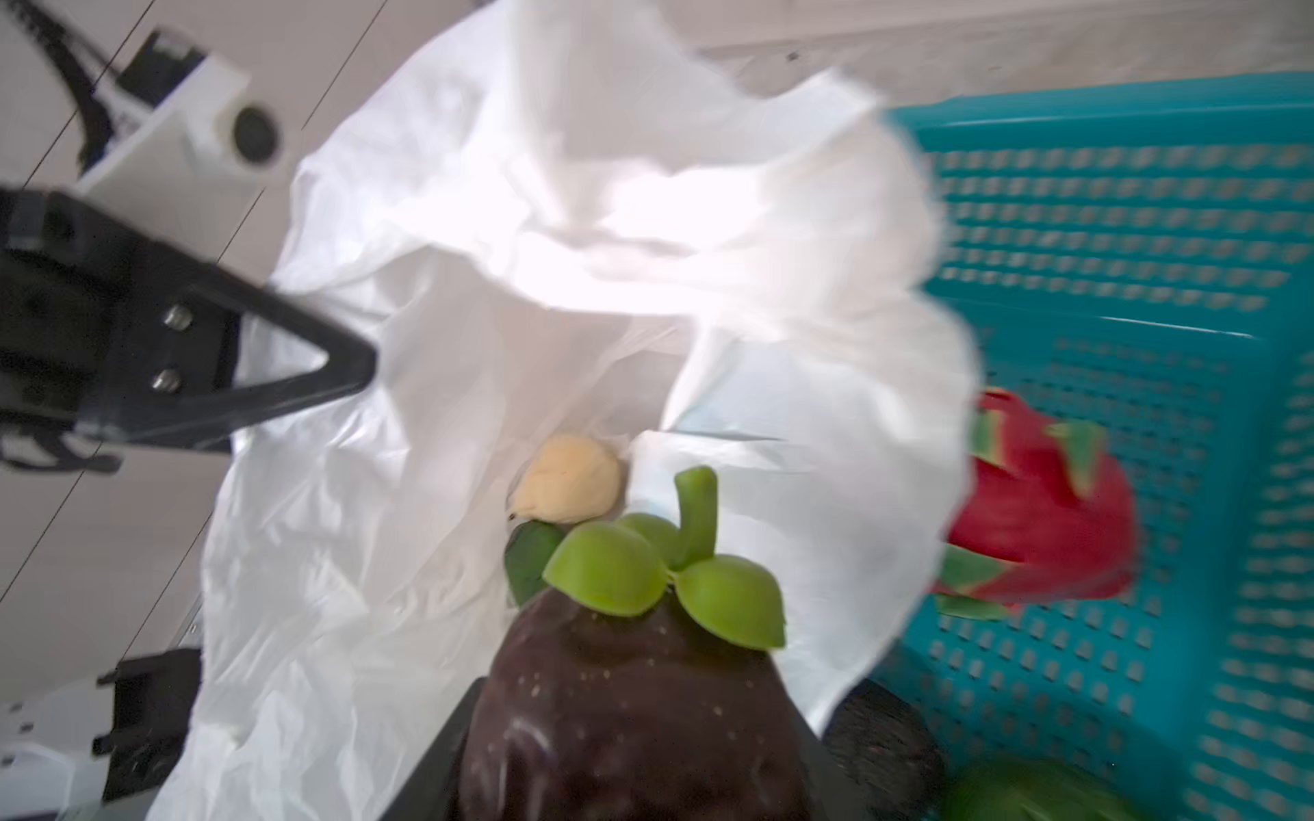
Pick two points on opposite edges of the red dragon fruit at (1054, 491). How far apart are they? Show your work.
Actual size: about 7.4 cm
Opposite edges: (1028, 603), (1072, 421)
Size in pixels = sqrt((1072 - 1028)^2 + (603 - 421)^2) = 187 px
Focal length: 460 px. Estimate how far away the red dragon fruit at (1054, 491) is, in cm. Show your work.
Depth = focal length * actual size / size in pixels = 460 * 7.4 / 187 = 18.2 cm
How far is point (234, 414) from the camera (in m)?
0.159
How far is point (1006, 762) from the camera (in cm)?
18.6
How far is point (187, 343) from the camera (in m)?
0.157
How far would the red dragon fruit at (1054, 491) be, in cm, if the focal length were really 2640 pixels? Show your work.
Depth = focal length * actual size / size in pixels = 2640 * 7.4 / 187 = 104.5 cm
